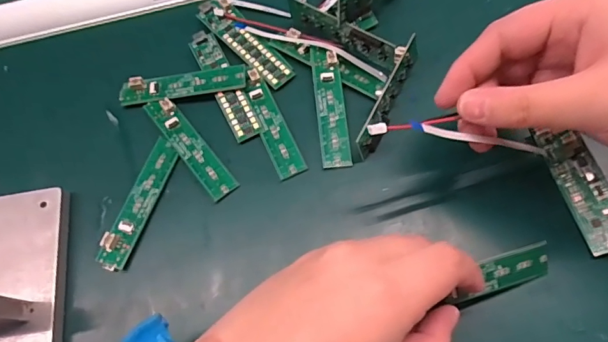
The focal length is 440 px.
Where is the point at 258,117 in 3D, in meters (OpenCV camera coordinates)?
(-0.029, -0.034, 0.278)

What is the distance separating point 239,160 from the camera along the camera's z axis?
269 mm

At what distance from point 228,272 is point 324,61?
14.3 cm

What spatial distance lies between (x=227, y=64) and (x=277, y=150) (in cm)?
7.1

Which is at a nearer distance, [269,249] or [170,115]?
[269,249]

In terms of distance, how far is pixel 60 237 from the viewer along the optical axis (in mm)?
251

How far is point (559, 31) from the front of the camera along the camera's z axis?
7.38 inches

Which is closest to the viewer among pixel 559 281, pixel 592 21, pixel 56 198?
pixel 592 21

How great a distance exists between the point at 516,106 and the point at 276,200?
0.443 ft

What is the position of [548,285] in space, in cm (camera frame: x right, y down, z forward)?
(12.8, 6.0, 23.2)

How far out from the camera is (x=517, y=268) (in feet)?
0.740

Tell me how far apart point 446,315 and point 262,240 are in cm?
10.4

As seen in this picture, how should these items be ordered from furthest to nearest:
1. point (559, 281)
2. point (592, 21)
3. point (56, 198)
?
point (56, 198) > point (559, 281) > point (592, 21)

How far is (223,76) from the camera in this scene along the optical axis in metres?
0.285

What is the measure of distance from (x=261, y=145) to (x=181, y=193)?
0.183 feet

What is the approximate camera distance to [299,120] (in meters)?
0.277

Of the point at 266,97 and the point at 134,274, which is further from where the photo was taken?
the point at 266,97

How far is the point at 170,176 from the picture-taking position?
269 mm

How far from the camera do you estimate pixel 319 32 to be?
0.290 m

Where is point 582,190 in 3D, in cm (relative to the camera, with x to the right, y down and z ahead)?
(15.2, 1.1, 24.2)

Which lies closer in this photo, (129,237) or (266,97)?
(129,237)

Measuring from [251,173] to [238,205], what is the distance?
21mm

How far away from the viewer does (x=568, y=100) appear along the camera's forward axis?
0.180 m
